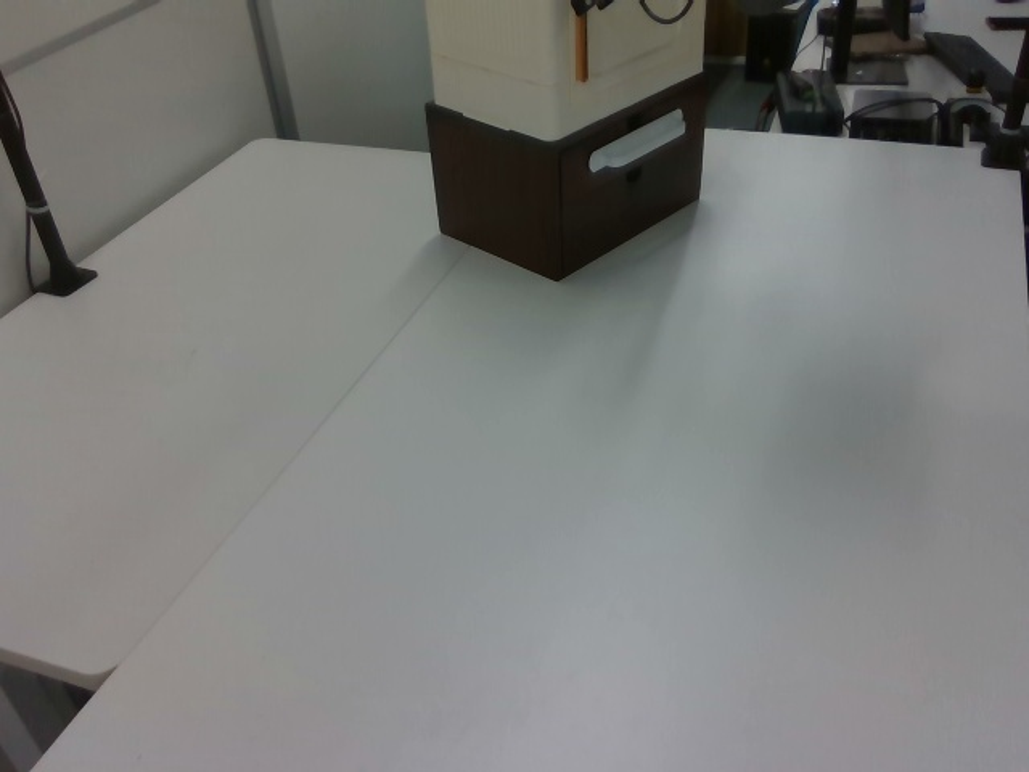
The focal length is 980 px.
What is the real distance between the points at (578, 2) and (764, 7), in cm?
29.5
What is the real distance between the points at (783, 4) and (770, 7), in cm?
1.3
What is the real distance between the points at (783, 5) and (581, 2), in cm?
30.4
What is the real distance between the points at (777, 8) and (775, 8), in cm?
0.2
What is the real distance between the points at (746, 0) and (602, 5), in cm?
31.1
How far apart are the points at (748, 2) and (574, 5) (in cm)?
28.9
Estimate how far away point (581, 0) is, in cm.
119.1
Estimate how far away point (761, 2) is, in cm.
96.6
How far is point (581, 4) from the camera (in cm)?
119.3
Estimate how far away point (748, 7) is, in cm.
98.3
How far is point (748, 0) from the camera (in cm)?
97.1
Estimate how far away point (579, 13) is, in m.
1.21
